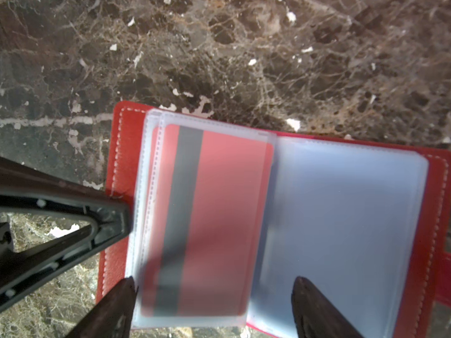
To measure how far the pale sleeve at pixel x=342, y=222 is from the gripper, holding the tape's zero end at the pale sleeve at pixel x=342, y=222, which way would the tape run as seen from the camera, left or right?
left

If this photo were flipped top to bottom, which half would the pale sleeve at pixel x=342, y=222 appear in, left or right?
right

